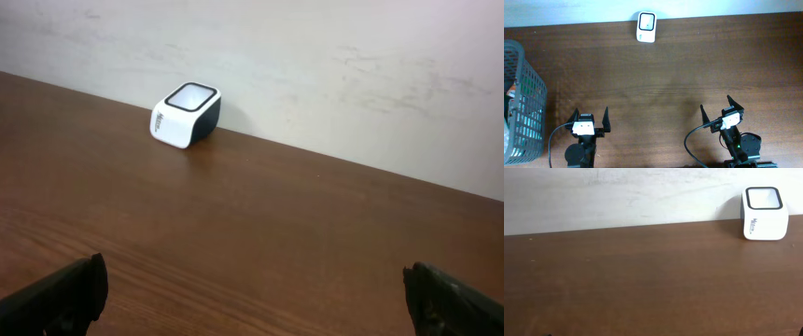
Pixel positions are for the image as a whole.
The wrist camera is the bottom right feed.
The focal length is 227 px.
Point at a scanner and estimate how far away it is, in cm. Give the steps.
Position in the image: (765, 213)
Edge pixels: (743, 213), (788, 213)
Apparent span = 788 − 743 = 45 px
Real span ≈ 9.2 cm
Depth = focal length × real span / apparent span = 227 × 9.2 / 45 = 46.4 cm
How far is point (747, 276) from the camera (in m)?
0.399
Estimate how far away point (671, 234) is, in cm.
55.6
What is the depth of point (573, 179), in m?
0.548
